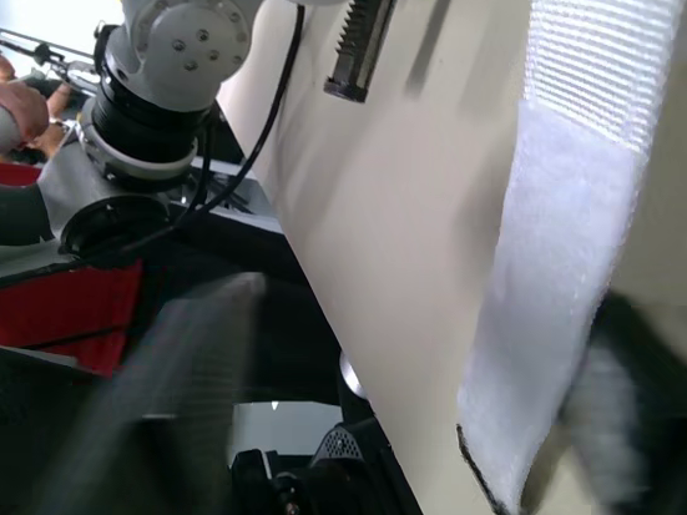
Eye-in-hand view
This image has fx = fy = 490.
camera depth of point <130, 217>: 275 mm
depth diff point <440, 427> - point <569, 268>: 63 mm
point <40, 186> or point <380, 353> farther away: point <40, 186>
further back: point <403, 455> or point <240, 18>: point <240, 18>
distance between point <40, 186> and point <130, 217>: 60 mm
